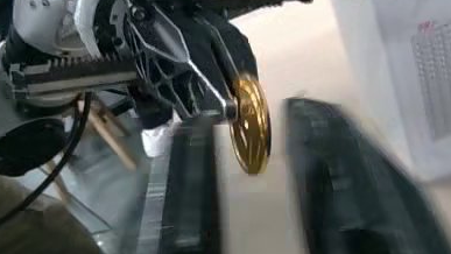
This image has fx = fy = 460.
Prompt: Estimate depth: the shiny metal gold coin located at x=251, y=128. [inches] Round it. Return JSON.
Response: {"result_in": 4}

